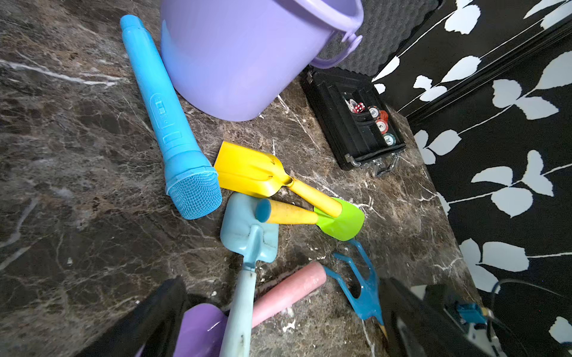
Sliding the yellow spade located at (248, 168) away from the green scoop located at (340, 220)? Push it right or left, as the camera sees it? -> left
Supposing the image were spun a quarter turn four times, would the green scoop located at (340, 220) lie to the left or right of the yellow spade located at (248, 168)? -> right
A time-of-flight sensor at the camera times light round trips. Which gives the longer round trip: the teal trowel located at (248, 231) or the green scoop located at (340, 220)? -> the green scoop
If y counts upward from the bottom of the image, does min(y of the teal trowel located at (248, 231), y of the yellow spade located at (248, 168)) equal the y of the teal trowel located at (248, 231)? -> yes
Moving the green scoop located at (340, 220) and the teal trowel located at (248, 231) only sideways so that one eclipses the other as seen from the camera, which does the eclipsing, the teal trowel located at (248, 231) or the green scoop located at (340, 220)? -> the teal trowel
